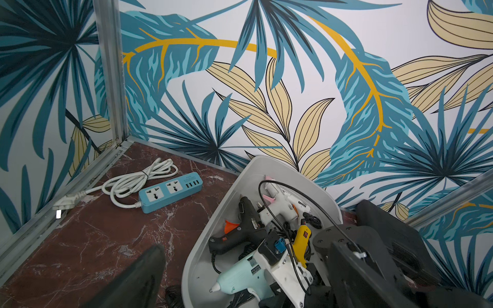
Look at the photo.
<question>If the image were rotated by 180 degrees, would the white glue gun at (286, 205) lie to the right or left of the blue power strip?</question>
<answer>Left</answer>
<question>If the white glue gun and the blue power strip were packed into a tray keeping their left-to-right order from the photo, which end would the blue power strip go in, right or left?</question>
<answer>Left</answer>
